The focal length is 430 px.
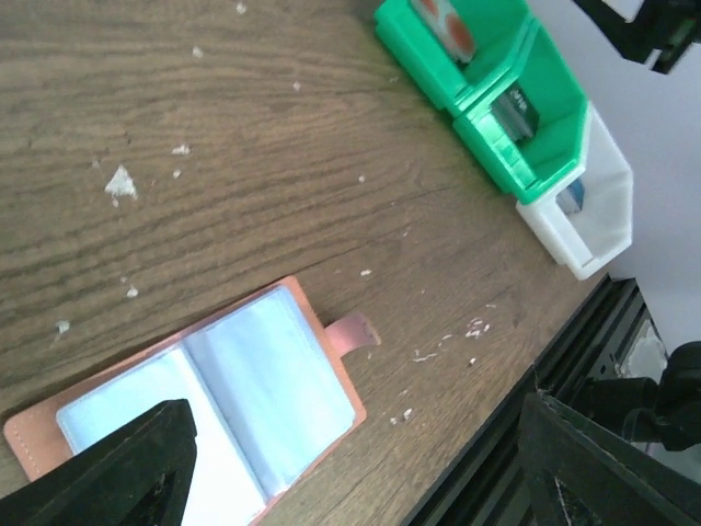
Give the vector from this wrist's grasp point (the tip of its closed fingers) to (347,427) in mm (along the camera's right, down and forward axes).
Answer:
(-5, 64, 166)

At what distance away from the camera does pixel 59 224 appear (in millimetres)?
202

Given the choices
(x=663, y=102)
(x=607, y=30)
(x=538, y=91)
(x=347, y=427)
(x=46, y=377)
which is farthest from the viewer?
(x=663, y=102)

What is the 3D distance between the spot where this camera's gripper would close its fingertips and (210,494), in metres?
0.148

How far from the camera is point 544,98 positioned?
0.525 metres

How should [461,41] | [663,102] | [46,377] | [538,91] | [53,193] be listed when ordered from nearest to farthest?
[46,377] < [53,193] < [461,41] < [538,91] < [663,102]

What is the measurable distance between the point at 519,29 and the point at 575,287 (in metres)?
0.310

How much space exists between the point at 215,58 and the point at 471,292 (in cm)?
28.0

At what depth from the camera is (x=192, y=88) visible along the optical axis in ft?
0.877

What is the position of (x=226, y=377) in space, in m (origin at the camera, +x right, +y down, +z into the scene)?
(-0.067, 0.057, 0.222)

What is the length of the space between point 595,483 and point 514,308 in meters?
0.388

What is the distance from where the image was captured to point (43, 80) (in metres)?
0.214

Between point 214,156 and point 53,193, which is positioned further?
point 214,156

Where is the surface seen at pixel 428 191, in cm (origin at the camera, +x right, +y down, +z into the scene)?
(6.8, -6.9, 39.5)

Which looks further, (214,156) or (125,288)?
(214,156)

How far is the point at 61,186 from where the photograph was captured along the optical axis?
206 millimetres

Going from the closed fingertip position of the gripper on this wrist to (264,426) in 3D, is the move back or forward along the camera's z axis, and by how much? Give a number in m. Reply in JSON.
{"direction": "forward", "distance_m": 0.133}

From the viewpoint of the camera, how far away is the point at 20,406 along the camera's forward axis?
0.175m

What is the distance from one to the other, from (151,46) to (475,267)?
314mm

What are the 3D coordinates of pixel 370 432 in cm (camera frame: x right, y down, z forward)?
(1.0, 10.9, 28.2)

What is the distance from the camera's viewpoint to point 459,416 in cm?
34.0

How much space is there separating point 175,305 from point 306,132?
16.2 centimetres

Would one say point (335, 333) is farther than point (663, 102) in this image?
No

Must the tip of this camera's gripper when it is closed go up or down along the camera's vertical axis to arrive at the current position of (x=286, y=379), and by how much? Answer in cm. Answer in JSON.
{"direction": "down", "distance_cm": 2.9}

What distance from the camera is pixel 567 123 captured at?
1.620 ft

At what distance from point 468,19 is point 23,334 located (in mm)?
524

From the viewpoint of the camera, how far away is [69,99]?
0.219 m
